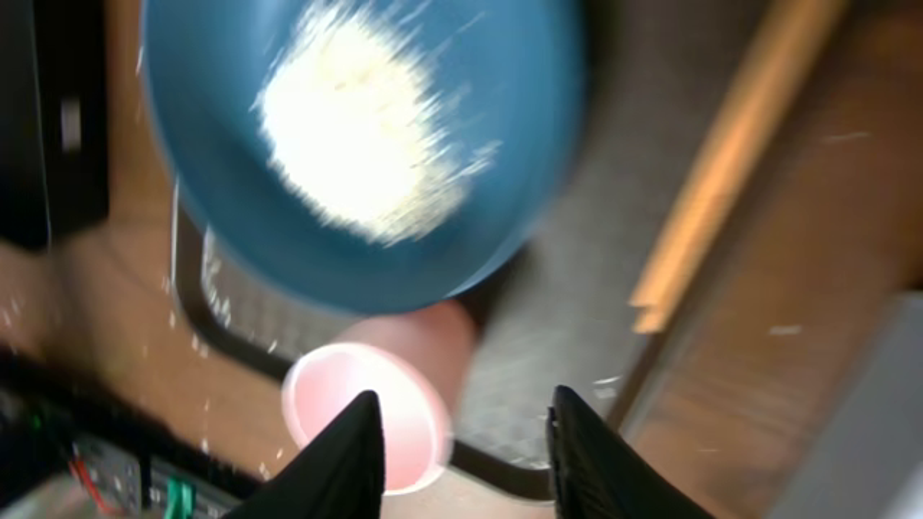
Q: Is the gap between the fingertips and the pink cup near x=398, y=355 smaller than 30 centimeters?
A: Yes.
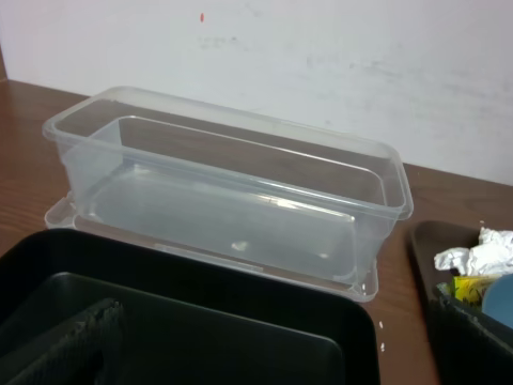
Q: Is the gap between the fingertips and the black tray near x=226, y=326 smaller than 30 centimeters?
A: Yes.
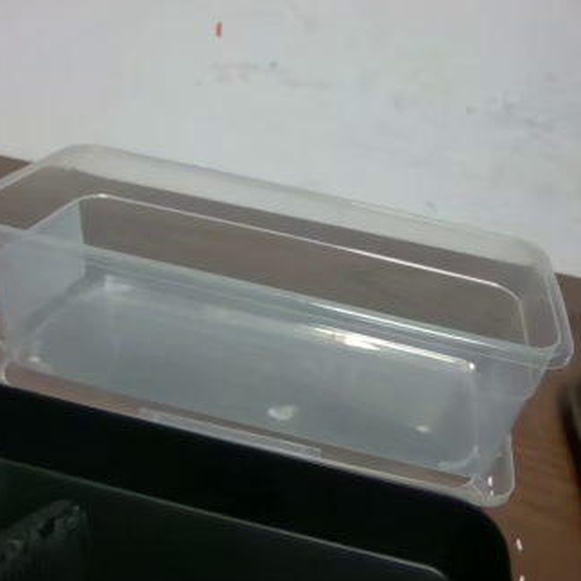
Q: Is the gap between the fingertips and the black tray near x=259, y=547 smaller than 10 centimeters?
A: No.
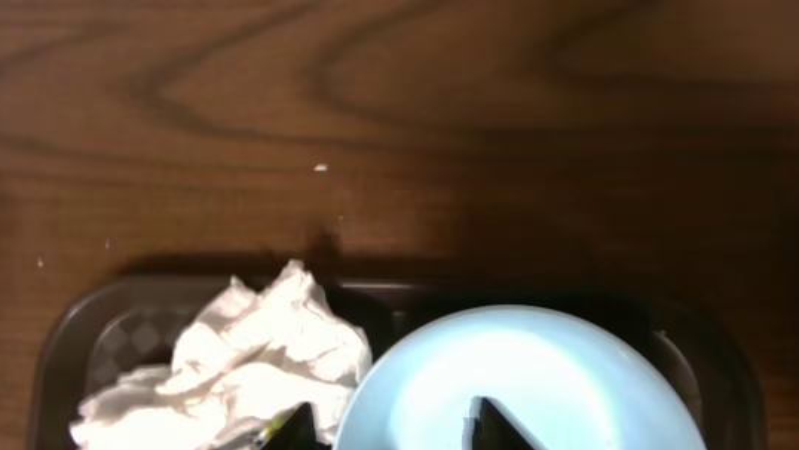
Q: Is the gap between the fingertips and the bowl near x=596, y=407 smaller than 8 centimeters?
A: No.
